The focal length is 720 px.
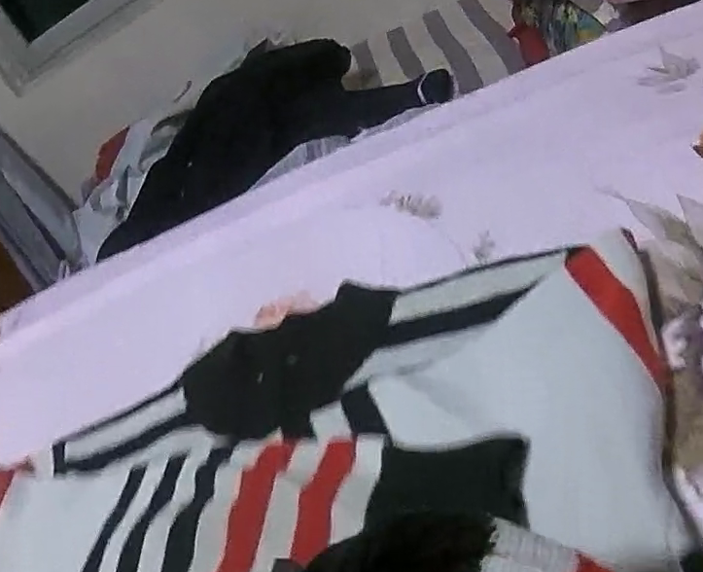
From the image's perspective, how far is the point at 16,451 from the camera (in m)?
0.548

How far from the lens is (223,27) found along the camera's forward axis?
1911mm

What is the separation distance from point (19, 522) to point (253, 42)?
1.376 m

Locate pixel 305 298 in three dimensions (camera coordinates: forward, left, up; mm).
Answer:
(512, 32, -8)

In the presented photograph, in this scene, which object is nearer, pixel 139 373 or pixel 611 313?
pixel 611 313

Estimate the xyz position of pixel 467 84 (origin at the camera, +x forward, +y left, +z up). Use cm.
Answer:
(137.5, -22.5, 39.9)

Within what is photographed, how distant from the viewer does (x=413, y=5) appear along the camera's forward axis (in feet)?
6.217

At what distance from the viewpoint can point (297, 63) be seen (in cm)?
145.1

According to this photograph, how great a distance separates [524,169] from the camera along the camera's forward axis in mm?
503

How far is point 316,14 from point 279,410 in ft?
5.563

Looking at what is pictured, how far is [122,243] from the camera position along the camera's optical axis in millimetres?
1292

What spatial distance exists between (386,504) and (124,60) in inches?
75.18

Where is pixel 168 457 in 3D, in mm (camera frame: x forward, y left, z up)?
(420, 111, -102)

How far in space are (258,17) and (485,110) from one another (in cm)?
148.5

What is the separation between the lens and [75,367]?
60.4cm

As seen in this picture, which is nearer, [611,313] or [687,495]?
[687,495]

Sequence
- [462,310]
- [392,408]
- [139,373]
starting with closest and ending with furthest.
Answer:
[392,408] → [462,310] → [139,373]

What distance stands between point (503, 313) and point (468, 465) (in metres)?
0.114

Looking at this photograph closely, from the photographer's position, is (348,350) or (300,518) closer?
(300,518)

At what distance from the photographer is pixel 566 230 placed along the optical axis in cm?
43.4

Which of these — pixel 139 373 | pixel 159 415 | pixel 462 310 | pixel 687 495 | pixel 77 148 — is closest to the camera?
pixel 687 495

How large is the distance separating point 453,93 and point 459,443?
115.0 cm

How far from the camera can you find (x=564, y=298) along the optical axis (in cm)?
35.6
